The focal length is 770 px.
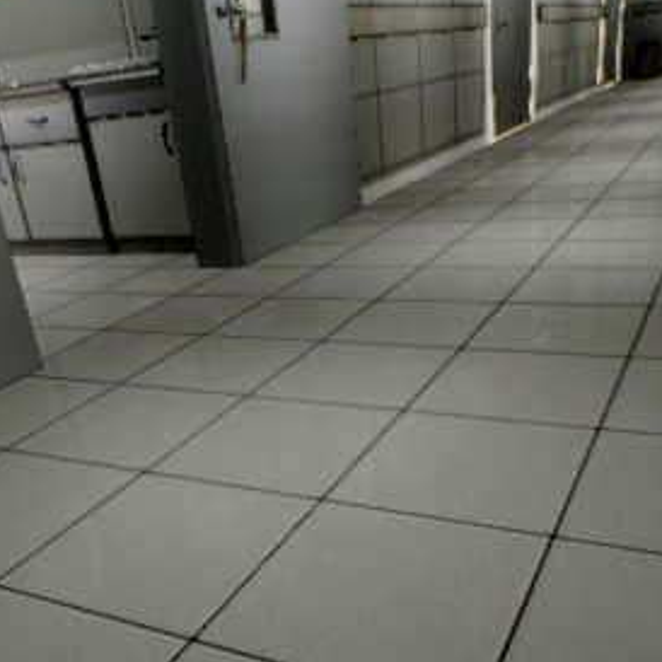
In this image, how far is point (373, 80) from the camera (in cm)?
547

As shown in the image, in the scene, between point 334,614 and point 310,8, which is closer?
point 334,614

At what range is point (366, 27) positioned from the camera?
17.1ft

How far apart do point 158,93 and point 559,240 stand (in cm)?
213

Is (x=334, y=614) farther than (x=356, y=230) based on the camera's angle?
No

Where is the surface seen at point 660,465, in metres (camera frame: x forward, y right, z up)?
(1.68, 0.71, -0.30)

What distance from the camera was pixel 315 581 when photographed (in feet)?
4.55

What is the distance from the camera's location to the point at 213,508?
1.69 m

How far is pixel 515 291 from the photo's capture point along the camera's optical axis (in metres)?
3.08

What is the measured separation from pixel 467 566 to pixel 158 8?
318 centimetres

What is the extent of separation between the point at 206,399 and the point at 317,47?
2.85 m

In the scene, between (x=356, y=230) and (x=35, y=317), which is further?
(x=356, y=230)

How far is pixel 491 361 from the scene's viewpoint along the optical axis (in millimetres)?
2389

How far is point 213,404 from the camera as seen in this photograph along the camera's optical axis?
228 cm

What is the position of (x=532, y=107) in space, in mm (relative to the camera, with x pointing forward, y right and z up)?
(9278, 2210, 2363)

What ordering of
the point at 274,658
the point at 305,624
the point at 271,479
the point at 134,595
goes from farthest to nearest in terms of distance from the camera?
the point at 271,479, the point at 134,595, the point at 305,624, the point at 274,658

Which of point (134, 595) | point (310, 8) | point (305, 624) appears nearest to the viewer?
point (305, 624)

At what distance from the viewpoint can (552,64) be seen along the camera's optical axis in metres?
10.1

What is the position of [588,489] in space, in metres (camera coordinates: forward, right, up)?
(1.61, 0.54, -0.34)

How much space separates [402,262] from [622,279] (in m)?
1.03

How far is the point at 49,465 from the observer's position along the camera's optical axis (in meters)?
1.99

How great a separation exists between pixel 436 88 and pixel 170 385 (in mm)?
4723

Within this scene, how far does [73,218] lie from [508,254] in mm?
2569
